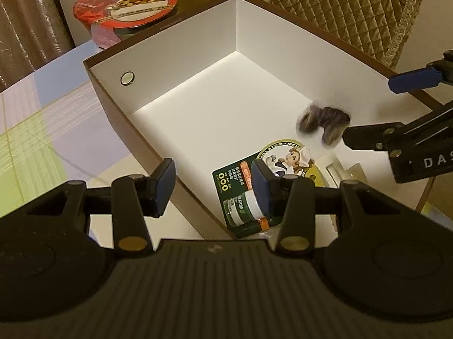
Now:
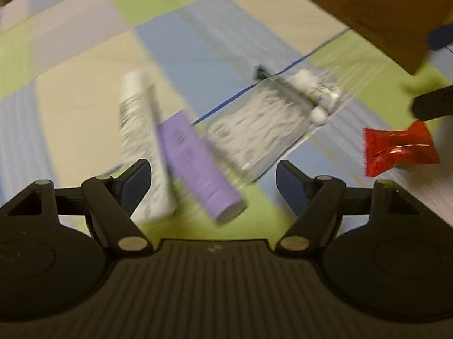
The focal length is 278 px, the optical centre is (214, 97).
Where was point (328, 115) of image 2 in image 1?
out of view
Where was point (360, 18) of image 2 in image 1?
hidden
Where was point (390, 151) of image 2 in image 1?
out of view
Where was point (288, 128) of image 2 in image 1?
out of view
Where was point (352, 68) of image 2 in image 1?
hidden
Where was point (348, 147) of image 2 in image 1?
out of view
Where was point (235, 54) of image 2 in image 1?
hidden
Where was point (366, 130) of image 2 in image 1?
out of view
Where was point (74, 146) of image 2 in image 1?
out of view
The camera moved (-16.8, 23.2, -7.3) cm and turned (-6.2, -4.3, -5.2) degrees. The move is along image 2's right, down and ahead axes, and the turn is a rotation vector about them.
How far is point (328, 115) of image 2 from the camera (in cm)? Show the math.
Same point in image 1: out of view, so can't triangulate
Depth by eye ≈ 25.5 cm
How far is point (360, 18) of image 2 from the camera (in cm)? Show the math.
Same point in image 1: hidden, so can't triangulate
Depth by eye ≈ 31.6 cm
